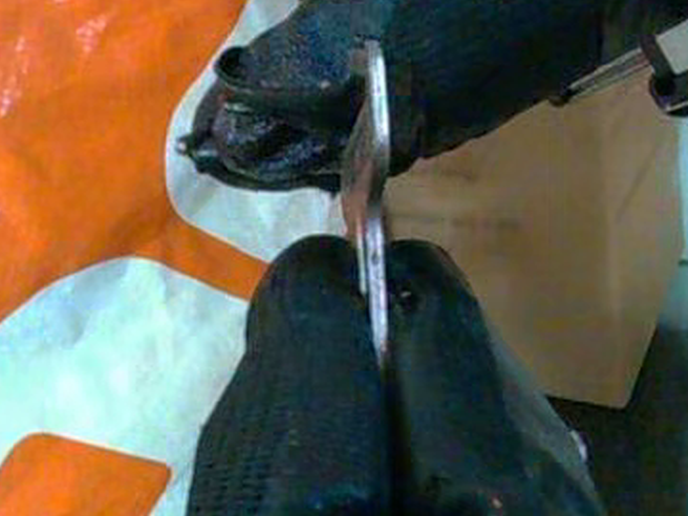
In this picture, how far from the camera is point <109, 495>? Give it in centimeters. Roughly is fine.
27
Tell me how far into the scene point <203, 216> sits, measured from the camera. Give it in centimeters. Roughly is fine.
29
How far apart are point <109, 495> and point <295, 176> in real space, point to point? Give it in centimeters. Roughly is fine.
21
